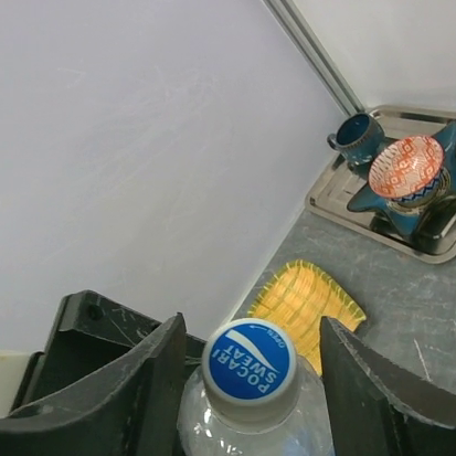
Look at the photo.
Is the cap at <250, 358> located at a straight-line distance of at most 0.4 inches from the gripper's fingertips? (Y/N)
N

Looking at this image, would you say the bottle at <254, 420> sits more than 3.1 inches from the gripper's fingertips in a direct line? (Y/N)
N

